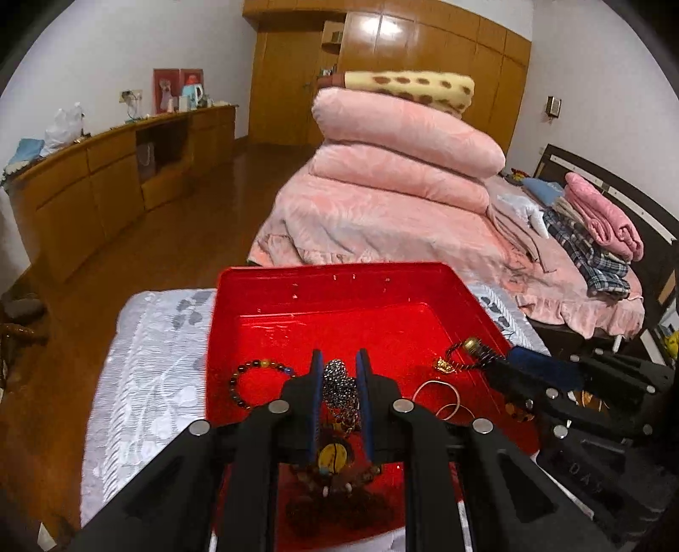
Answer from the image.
point (131, 252) distance from viewpoint	103.5 cm.
range to point (236, 128)	284.7 cm.
point (408, 222) or point (308, 145) farther away	Point (308, 145).
point (432, 425) range from camera	6.7 cm.
point (187, 148) z distance from camera	155.0 cm.
point (335, 366) depth estimate	14.1 cm.
point (308, 145) / point (131, 252) distance	292.2 cm.
point (335, 366)–point (432, 425) distance	8.0 cm.
